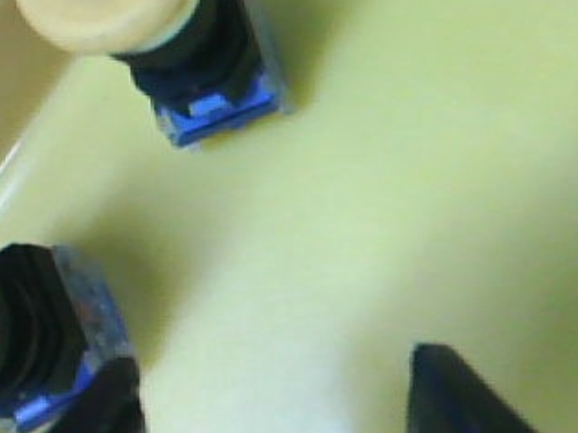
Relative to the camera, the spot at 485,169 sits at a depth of 22 cm.
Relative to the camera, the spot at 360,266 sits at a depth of 23 cm.
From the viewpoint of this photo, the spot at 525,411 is 21 cm away.
